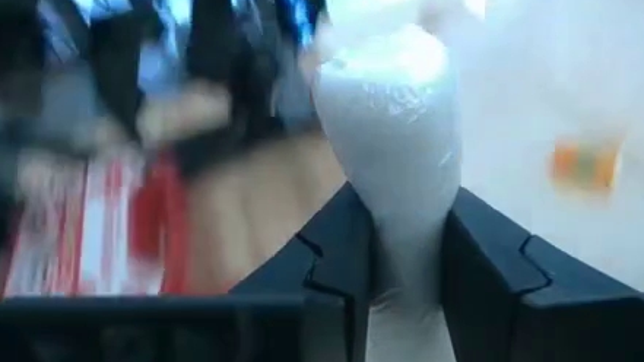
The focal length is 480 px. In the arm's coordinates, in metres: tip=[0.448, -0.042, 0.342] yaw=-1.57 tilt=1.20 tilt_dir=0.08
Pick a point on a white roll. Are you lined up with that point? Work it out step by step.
White roll: at (387, 137)
Where the gripper would land if lowered vertically: (411, 204)
Offset right in the image: about 0.000 m
Offset up in the image: about -0.013 m (measured parallel to the ground, though from here the point appears above the landing spot)
Image right, in the arm's axes = (cos(yaw), sin(yaw)) = (cos(-1.57), sin(-1.57)) = (0.001, -1.000)
Image up, in the arm's axes = (-sin(yaw), cos(yaw)) = (1.000, 0.001)
Move = offset right * image right + offset up * image up = 0.000 * (0.001, -1.000) + (-0.013) * (1.000, 0.001) = (-0.013, 0.000) m
Target = tip + move = (0.448, -0.042) + (-0.013, 0.000) = (0.435, -0.042) m
Distance to move = sqrt((-0.013)^2 + 0.000^2) = 0.013 m
Lined up (within 0.02 m)? 0.013 < 0.02, so yes
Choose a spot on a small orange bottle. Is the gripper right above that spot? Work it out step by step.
Small orange bottle: at (584, 164)
Where the gripper would land if lowered vertically: (411, 204)
Offset right in the image: about 0.154 m
Offset up in the image: about 0.270 m
Image right, in the arm's axes = (cos(yaw), sin(yaw)) = (cos(-1.57), sin(-1.57)) = (0.001, -1.000)
Image up, in the arm's axes = (-sin(yaw), cos(yaw)) = (1.000, 0.001)
Move = offset right * image right + offset up * image up = 0.154 * (0.001, -1.000) + 0.270 * (1.000, 0.001) = (0.270, -0.154) m
Target = tip + move = (0.448, -0.042) + (0.270, -0.154) = (0.718, -0.196) m
Distance to move = sqrt(0.270^2 + (-0.154)^2) = 0.311 m
Lined up (within 0.02 m)? 0.311 >= 0.02, so no
